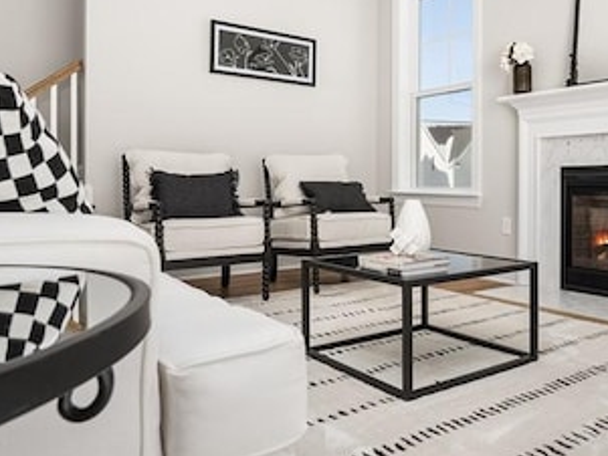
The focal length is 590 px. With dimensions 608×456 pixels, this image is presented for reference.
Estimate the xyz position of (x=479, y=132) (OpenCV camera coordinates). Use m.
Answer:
(1.28, -0.70, 4.12)

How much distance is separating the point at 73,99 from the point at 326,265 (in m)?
2.52

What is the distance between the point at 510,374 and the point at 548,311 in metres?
1.05

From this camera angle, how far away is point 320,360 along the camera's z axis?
2.30 metres

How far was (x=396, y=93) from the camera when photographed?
494cm

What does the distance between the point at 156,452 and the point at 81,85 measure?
12.3ft

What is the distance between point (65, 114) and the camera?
4450 millimetres

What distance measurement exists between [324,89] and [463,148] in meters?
1.30

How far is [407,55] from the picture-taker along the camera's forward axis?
16.2 ft

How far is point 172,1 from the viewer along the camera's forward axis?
168 inches

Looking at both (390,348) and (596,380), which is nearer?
(596,380)

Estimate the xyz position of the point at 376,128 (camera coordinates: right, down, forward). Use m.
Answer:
(0.66, -0.90, 5.20)

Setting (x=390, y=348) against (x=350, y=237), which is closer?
(x=390, y=348)

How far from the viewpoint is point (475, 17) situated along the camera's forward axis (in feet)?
13.5

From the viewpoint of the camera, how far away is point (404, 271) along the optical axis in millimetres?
2017

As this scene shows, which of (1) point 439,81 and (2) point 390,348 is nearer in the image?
(2) point 390,348

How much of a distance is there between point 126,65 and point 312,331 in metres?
2.44

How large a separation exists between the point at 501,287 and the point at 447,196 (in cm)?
99

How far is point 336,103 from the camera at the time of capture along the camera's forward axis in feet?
16.4

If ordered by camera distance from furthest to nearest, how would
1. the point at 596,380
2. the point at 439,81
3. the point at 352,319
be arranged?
the point at 439,81 > the point at 352,319 > the point at 596,380

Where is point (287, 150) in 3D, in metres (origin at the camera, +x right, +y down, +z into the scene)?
(-0.10, -0.63, 4.81)

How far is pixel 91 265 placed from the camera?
81cm

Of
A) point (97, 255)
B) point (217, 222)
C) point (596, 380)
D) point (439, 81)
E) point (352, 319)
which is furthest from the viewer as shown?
point (439, 81)
